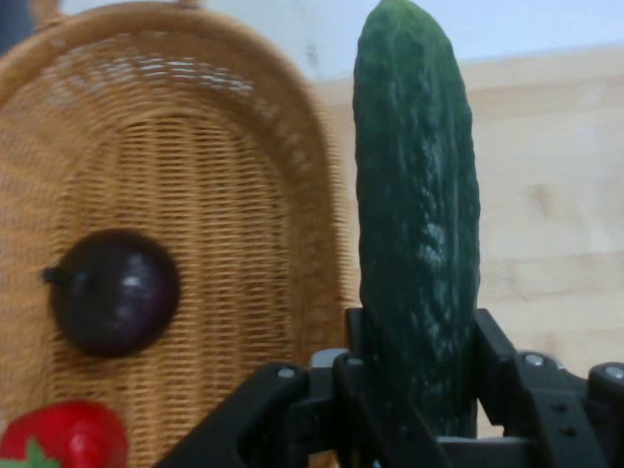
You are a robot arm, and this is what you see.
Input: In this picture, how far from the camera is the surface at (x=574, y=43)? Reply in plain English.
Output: I'd say 42.5 cm.
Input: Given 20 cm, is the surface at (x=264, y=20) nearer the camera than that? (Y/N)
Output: N
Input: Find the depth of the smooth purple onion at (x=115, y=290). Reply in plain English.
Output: Depth: 35.7 cm.
